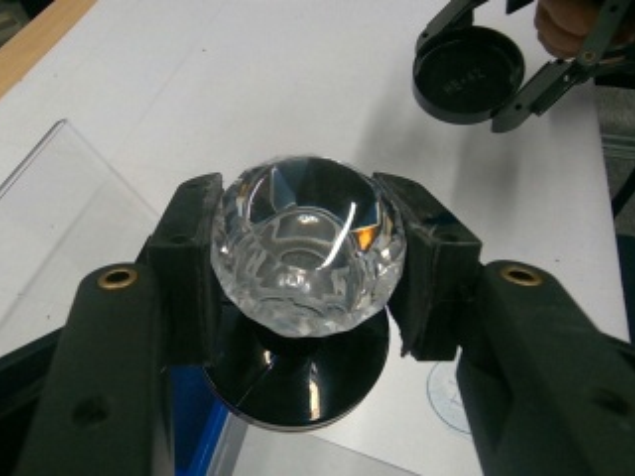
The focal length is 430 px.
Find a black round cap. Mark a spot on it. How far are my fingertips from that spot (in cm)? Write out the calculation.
Where the fingertips would meet: at (293, 219), depth ≈ 10.8 cm
Black round cap: at (467, 64), depth ≈ 22.2 cm
Forward = object depth − fingertip depth = 22.2 − 10.8 = 11.4 cm
Right of the fingertips ≈ 9.5 cm
Down from the fingertips ≈ -8.6 cm
Total distance = √(forward² + right² + down²) = √(11.4² + 9.5² + (-8.6)²) = 17.2 cm
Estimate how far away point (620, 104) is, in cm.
123.9
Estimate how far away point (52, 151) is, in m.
0.218
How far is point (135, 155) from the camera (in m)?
0.335
